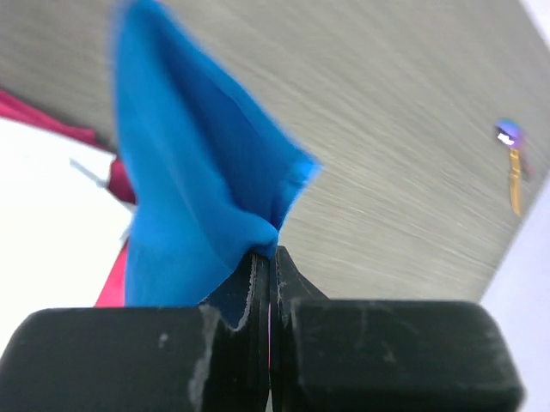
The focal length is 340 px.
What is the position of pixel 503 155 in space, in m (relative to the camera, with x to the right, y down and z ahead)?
(0.442, -0.101, 0.649)

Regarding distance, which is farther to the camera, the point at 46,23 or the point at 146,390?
the point at 46,23

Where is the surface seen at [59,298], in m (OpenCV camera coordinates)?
(-0.203, 0.085, 0.313)

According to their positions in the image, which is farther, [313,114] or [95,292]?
[313,114]

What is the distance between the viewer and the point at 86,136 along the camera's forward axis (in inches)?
12.08

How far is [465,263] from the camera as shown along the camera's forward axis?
0.70 m

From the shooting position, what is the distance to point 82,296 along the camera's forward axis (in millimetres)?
325

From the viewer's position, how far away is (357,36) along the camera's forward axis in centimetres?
42.0

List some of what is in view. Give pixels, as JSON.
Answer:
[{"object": "cloth", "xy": [189, 189]}]

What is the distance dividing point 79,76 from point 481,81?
1.920 ft

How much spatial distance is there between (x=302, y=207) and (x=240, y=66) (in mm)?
196

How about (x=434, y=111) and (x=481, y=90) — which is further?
(x=481, y=90)

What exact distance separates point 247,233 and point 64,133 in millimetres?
242

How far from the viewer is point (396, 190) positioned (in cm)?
53.8

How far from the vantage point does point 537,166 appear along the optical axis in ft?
2.37

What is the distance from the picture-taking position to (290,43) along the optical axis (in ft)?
1.26

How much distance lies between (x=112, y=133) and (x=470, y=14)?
0.53 meters

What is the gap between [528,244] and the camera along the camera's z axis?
77.7cm
